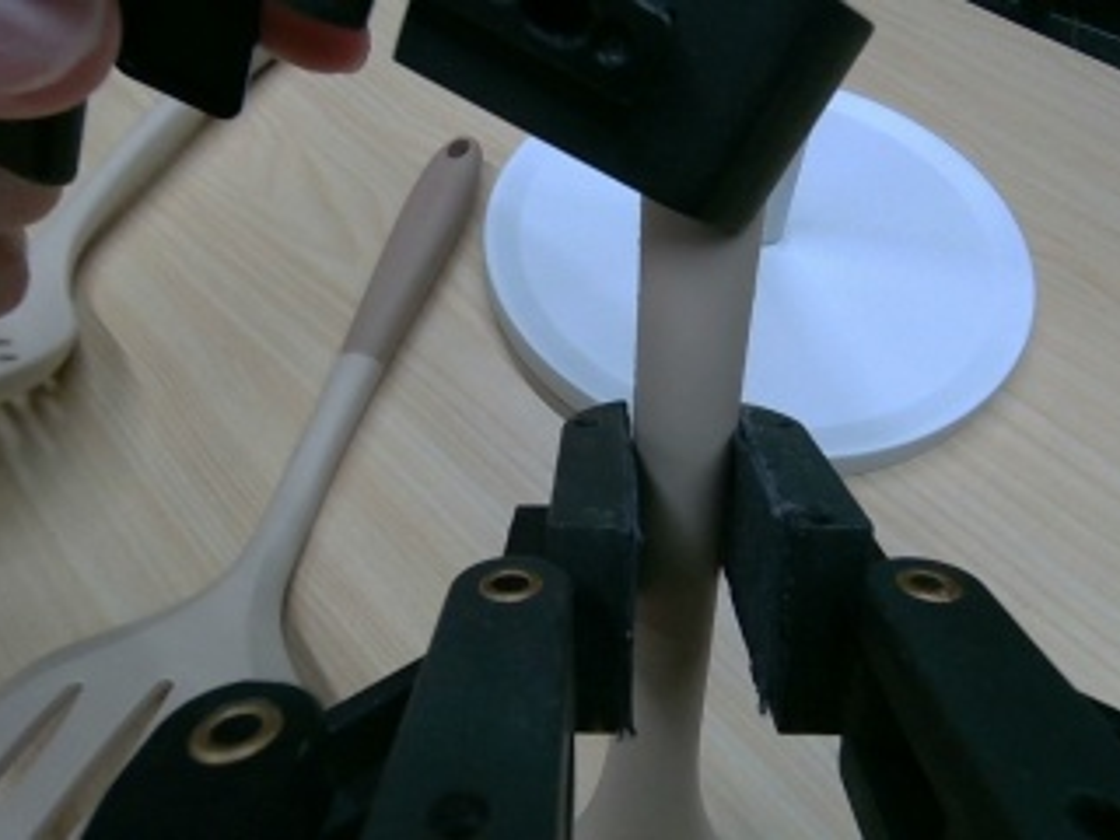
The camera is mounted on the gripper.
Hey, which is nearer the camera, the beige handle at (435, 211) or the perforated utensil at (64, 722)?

perforated utensil

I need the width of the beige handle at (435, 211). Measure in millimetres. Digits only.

22

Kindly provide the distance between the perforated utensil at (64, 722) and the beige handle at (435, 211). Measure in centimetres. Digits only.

19.6

